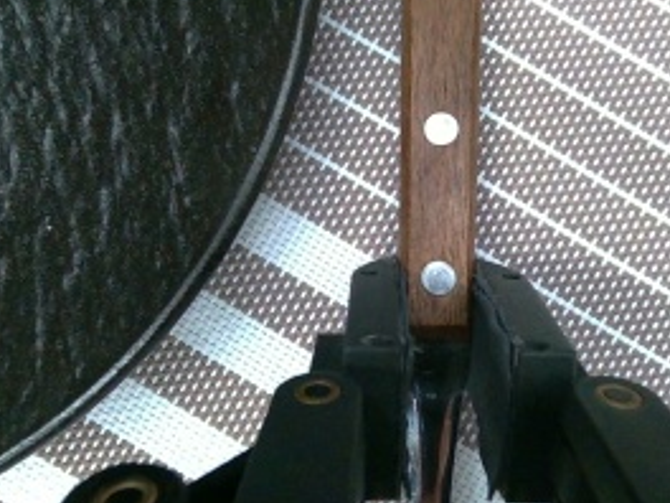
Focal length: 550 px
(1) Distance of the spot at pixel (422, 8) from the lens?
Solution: 84 millimeters.
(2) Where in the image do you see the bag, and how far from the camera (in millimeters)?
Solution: I can't find the bag in this picture.
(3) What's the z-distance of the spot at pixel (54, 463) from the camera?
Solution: 113 millimeters.
